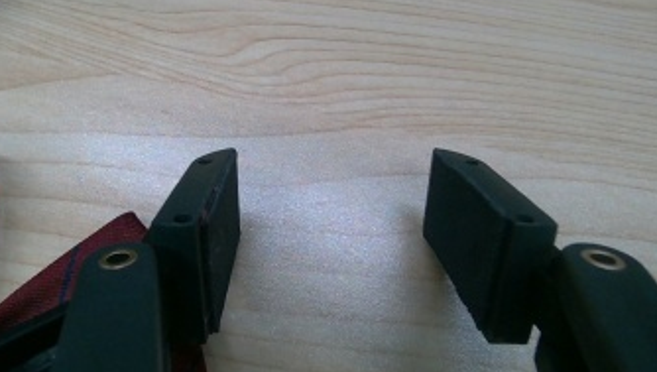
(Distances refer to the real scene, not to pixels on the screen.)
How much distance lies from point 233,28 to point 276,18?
1.5 cm

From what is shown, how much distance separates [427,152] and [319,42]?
0.172ft

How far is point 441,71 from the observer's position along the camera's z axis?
0.454ft

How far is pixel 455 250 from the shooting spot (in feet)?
0.277

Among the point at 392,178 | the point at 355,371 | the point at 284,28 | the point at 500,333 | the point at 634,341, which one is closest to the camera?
the point at 634,341

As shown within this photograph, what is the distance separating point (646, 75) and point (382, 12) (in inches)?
3.43

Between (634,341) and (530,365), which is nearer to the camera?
(634,341)

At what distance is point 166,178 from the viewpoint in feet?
0.375

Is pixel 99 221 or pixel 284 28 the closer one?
pixel 99 221

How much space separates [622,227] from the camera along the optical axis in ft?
0.386

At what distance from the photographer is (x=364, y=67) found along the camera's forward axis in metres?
0.137

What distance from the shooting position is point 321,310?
10.2 cm

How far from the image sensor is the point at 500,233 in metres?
0.071

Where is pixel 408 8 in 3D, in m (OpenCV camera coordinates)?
(0.028, -0.063, 0.151)

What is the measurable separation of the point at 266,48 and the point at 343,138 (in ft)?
0.140

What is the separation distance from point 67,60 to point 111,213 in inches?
2.37

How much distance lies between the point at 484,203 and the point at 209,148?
0.250 ft

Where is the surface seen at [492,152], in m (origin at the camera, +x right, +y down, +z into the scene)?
(0.047, -0.010, 0.126)

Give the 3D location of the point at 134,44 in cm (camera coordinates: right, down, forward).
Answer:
(-6.5, -4.7, 13.6)

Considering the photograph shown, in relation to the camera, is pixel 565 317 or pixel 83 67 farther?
pixel 83 67

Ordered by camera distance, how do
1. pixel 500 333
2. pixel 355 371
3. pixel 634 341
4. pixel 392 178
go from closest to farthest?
pixel 634 341 → pixel 500 333 → pixel 355 371 → pixel 392 178

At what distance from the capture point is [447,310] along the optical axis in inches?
4.10

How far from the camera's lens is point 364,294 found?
4.11 inches
